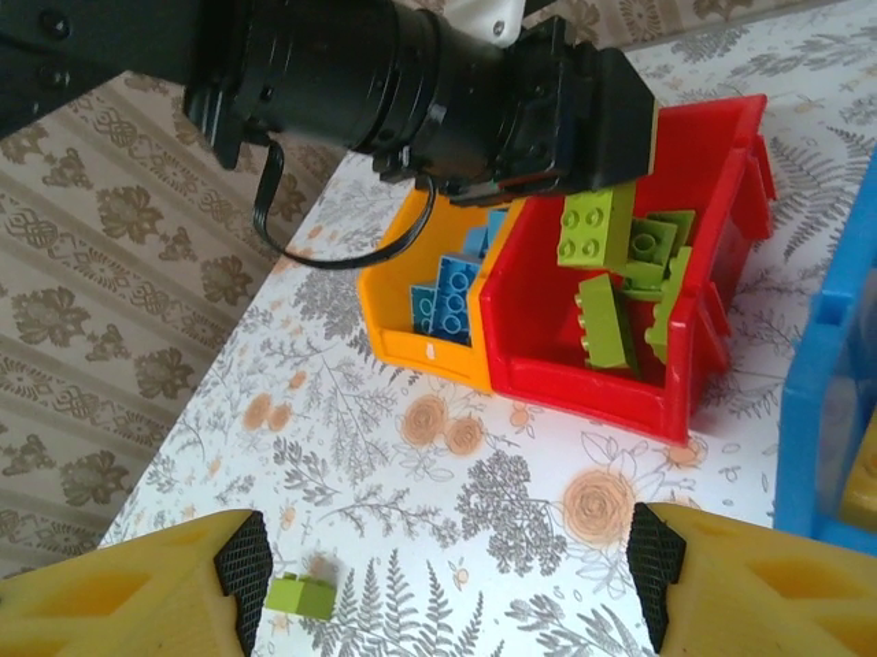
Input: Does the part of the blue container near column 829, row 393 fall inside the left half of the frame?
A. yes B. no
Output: B
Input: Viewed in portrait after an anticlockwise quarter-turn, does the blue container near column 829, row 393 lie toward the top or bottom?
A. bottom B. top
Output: B
